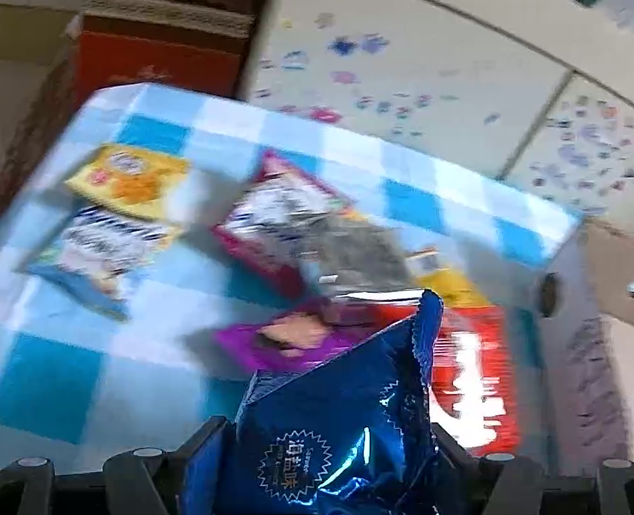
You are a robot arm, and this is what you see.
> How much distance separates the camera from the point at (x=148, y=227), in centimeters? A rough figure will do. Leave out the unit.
31
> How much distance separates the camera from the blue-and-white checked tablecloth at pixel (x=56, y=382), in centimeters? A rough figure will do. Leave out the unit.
24
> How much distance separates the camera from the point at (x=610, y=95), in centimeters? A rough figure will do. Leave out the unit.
44
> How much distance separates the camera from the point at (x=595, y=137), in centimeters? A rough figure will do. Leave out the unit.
47
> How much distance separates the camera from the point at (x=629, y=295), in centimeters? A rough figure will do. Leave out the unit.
40
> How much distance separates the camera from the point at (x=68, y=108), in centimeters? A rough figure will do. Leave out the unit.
77
